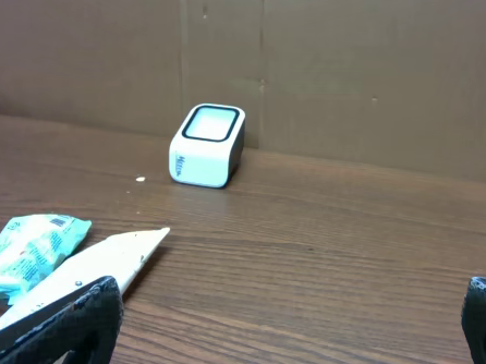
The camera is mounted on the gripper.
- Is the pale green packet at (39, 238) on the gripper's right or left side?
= left
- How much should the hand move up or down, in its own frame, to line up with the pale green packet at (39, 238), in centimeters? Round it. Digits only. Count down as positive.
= 13
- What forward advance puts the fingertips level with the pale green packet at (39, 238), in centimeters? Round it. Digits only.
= 20
